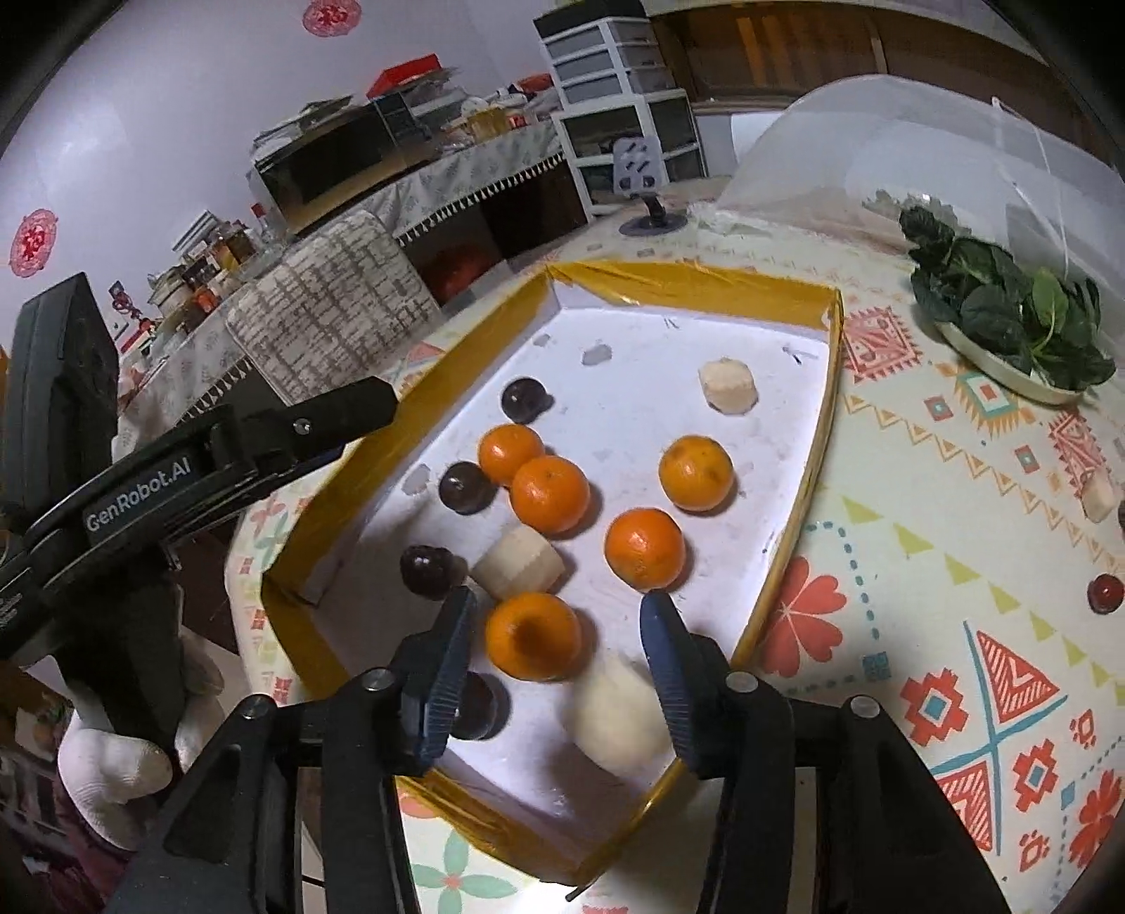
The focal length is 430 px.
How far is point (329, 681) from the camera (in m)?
0.163
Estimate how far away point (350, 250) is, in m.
0.729
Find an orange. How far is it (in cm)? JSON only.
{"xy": [646, 553], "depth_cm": 15.3}
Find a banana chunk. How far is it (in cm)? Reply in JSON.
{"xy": [728, 382], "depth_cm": 20.6}
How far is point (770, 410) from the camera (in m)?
0.208
